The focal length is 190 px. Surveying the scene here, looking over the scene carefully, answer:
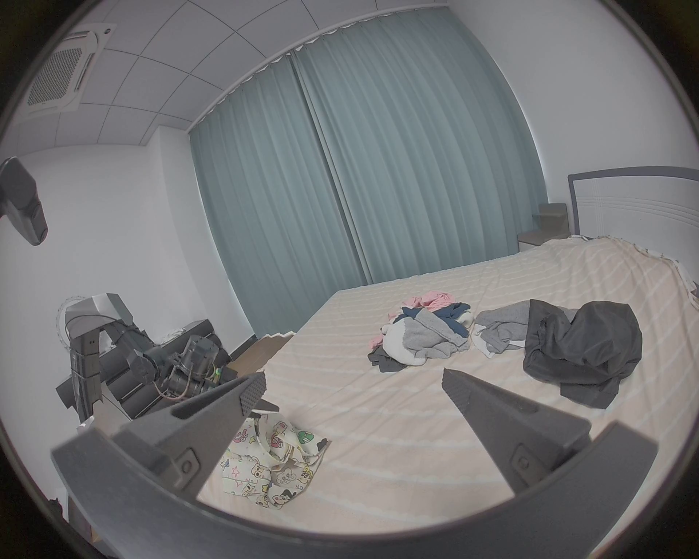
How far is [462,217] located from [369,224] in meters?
0.75

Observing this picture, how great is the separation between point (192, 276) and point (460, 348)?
7.469 ft

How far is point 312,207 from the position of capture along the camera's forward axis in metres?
1.59

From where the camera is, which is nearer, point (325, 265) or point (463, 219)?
point (463, 219)

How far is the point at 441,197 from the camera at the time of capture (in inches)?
50.94

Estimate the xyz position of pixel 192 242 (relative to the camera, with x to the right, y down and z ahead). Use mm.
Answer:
(-1701, -404, 1660)

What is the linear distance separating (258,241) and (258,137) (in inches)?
41.82

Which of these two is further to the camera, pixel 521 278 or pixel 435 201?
pixel 435 201

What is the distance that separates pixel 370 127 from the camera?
4.090 ft

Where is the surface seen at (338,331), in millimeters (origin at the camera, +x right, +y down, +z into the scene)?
(-53, 258, 922)

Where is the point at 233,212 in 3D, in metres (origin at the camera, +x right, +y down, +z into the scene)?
(-1.239, -0.726, 1.776)

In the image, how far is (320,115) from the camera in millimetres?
1283

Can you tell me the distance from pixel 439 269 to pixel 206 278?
7.675ft

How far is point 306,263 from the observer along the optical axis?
1.79m

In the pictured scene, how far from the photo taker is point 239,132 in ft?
4.83

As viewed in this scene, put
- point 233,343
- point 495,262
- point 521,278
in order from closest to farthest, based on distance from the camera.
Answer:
point 521,278, point 495,262, point 233,343

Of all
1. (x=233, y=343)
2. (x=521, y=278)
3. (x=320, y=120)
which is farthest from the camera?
(x=233, y=343)

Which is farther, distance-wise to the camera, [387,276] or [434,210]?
[387,276]

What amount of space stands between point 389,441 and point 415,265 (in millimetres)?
1359

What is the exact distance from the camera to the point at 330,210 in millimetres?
1559

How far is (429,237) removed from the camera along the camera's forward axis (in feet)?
4.66

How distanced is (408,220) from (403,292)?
0.63 m

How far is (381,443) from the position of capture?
329 mm
